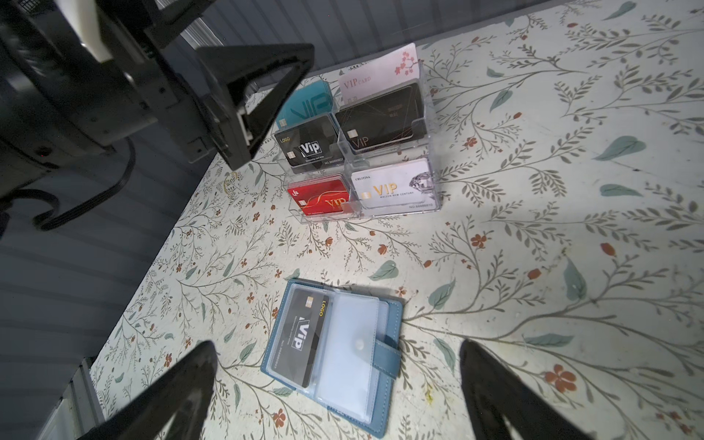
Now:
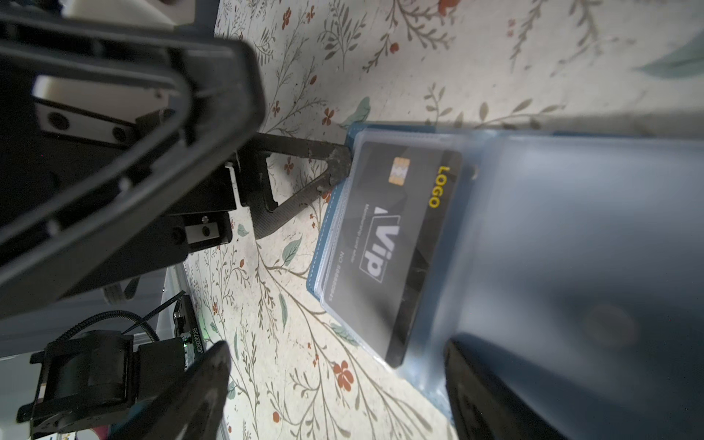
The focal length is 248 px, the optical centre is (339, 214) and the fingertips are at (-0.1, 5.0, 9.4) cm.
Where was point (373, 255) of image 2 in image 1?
[298, 338]
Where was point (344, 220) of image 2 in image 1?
[284, 324]
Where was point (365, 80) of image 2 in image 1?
[297, 260]
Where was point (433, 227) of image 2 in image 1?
[320, 323]
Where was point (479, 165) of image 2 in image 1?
[334, 301]
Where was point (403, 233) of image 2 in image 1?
[310, 327]
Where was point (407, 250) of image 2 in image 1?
[311, 334]
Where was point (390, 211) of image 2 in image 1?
[305, 318]
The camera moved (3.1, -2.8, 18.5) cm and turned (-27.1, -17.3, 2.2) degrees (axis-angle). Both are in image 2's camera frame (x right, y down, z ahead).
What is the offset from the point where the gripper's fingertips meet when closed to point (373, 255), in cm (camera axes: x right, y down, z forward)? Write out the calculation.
Match in image 1: (298, 338)
Lens distortion: small, but non-square pixels can throw off triangulation
Estimated depth ≈ 11.9 cm
Right of the camera ≈ 1.6 cm
Down from the camera ≈ 1.8 cm
Offset = (right, down, depth) - fingertips = (1.6, 1.8, 11.9) - (-0.1, 5.0, 9.4) = (1.7, -3.2, 2.5) cm
Would closing now pinch that exact spot? no
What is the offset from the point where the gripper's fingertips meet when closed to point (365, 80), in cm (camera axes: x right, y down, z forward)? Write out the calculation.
Match in image 1: (297, 260)
Lens distortion: small, but non-square pixels can throw off triangulation
Estimated depth ≈ 14.9 cm
Right of the camera ≈ 1.6 cm
Down from the camera ≈ -7.6 cm
Offset = (right, down, depth) - fingertips = (1.6, -7.6, 14.9) - (-0.1, 5.0, 9.4) = (1.7, -12.6, 5.5) cm
Would closing now pinch that exact spot? no
